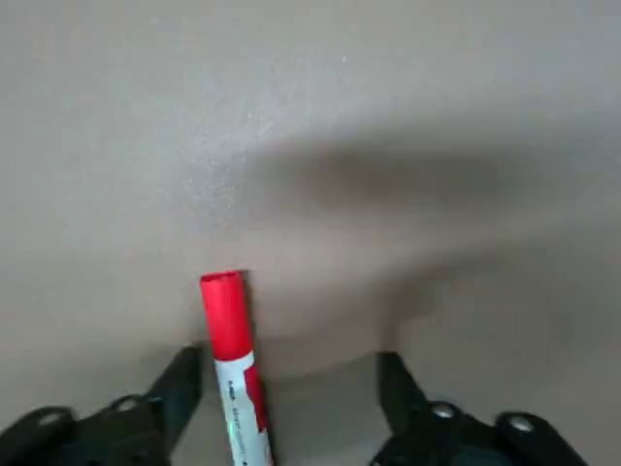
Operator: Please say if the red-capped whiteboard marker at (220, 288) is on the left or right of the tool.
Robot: Left
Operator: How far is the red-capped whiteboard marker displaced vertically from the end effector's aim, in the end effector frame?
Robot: 3.6 cm up
